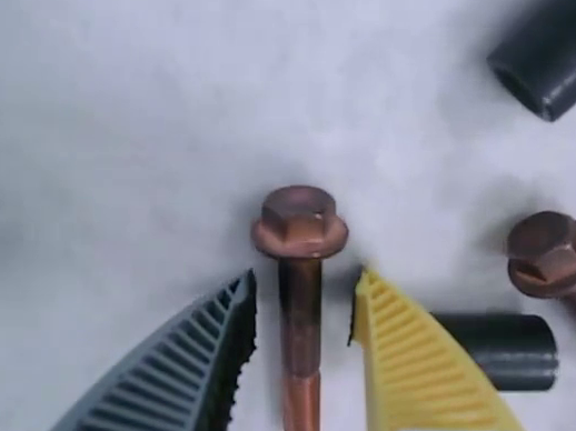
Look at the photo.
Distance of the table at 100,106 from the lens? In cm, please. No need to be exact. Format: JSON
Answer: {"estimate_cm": 11}
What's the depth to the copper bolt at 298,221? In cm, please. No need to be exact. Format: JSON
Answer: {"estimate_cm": 11}
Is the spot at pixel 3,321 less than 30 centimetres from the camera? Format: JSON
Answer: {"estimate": true}
